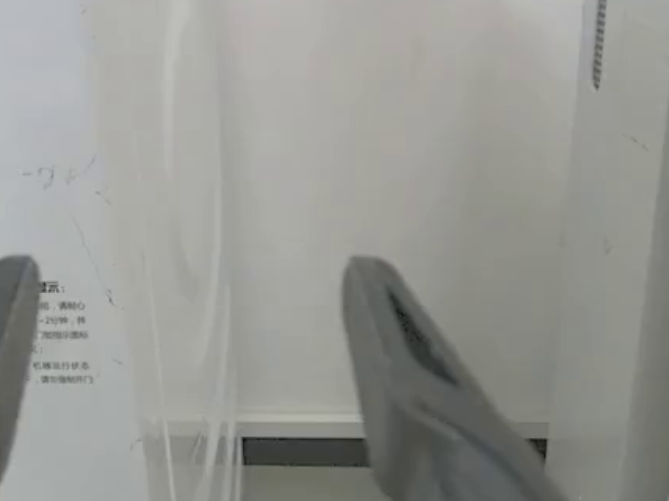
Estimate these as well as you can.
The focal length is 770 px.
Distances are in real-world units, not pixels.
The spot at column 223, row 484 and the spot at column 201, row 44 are 38 centimetres apart.
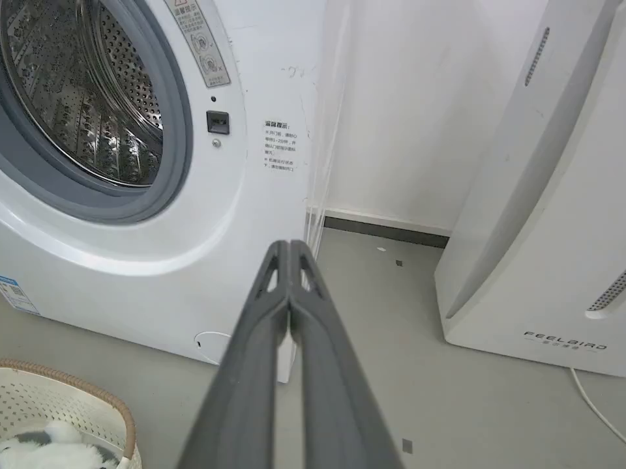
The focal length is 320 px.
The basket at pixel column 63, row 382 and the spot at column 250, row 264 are 32 centimetres apart.
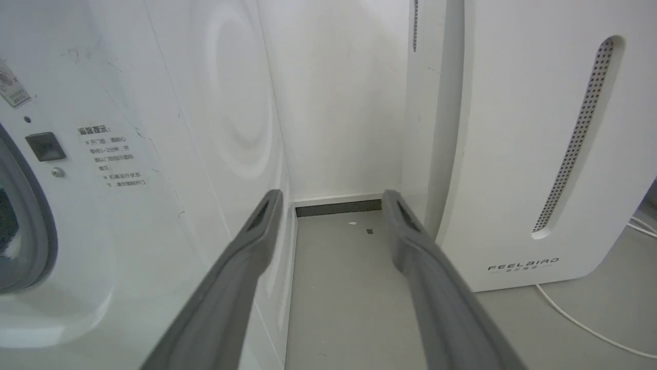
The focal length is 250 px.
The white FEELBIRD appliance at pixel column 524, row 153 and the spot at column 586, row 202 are 19 centimetres apart.
